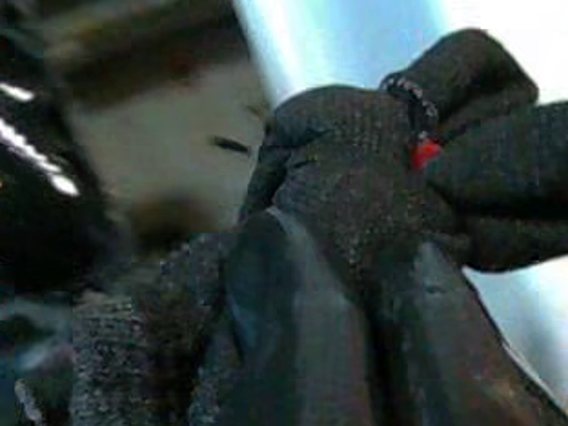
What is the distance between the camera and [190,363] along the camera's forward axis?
0.319 ft

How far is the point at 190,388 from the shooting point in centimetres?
9.5

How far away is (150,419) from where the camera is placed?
0.300 feet

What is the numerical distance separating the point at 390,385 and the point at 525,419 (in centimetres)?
1.3

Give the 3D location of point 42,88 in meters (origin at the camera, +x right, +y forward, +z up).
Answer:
(-0.226, 0.697, 0.117)

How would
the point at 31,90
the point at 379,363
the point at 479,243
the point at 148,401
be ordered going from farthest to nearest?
the point at 31,90 > the point at 479,243 > the point at 148,401 > the point at 379,363

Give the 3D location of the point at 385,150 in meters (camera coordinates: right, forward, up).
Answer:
(0.016, 0.118, 0.010)

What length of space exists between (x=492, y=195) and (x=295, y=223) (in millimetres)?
37

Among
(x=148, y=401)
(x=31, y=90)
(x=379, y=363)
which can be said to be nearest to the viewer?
(x=379, y=363)

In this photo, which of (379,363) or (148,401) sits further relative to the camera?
(148,401)

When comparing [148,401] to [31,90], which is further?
[31,90]

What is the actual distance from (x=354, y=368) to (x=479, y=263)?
0.191 ft

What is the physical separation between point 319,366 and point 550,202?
0.061m

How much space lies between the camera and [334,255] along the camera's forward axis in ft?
0.295

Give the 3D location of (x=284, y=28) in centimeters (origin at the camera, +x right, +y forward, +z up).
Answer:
(0.1, 39.4, 9.8)

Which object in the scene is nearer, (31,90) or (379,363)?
(379,363)

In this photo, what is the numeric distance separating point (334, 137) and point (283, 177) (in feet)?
0.035

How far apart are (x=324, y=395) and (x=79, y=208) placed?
2.280 ft

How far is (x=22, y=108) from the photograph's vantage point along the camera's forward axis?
2.272 ft

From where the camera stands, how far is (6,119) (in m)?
0.689

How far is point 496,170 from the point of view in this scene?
0.114 meters

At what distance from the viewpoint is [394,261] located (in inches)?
3.57

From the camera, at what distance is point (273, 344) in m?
0.070
